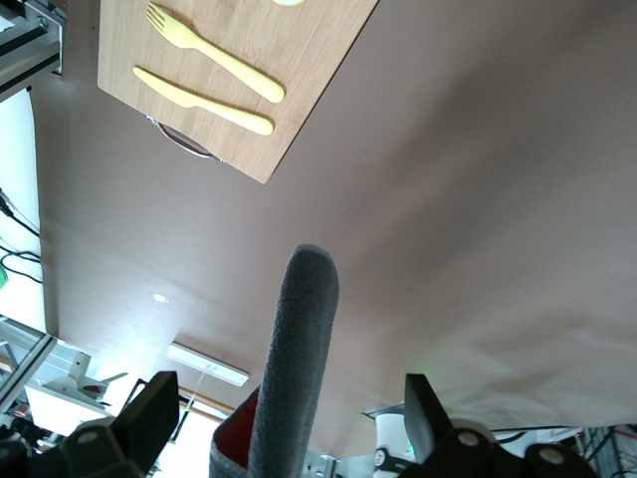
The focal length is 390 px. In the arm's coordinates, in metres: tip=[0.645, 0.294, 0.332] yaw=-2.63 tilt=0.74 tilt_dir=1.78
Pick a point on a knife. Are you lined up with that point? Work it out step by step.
Knife: at (184, 99)
Going straight down, the gripper lands at: (392, 66)
Error right in the image ≈ -0.238 m
Error up in the image ≈ -0.057 m
Image right, in the arm's axes = (cos(yaw), sin(yaw)) = (cos(-2.63), sin(-2.63)) = (-0.872, -0.490)
Image up, in the arm's axes = (-sin(yaw), cos(yaw)) = (0.490, -0.872)
Move = error right * image right + error up * image up = -0.238 * (-0.872, -0.490) + (-0.057) * (0.490, -0.872) = (0.180, 0.166) m
Goal = tip + move = (0.645, 0.294) + (0.180, 0.166) = (0.825, 0.460) m
Distance to move = sqrt(0.180^2 + 0.166^2) = 0.245 m
Lined up (within 0.02 m)? 0.245 >= 0.02, so no
